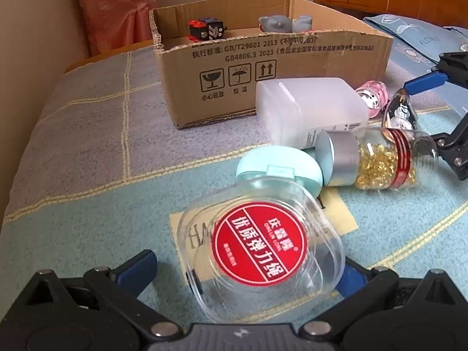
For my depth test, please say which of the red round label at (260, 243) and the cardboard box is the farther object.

cardboard box

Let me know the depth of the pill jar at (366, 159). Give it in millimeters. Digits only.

161

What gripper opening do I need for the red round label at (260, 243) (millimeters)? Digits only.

43

